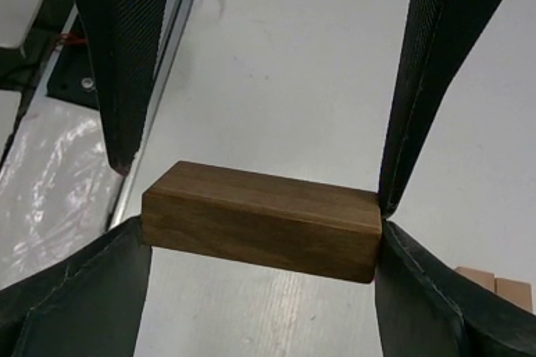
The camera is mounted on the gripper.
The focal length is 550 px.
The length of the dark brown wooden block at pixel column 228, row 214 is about 0.060 meters.
